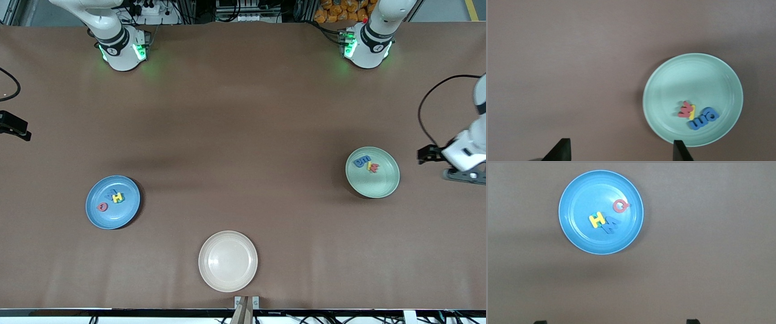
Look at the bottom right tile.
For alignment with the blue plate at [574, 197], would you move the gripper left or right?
It's left for the blue plate at [574, 197].
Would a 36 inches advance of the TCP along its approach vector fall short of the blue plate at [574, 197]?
No.
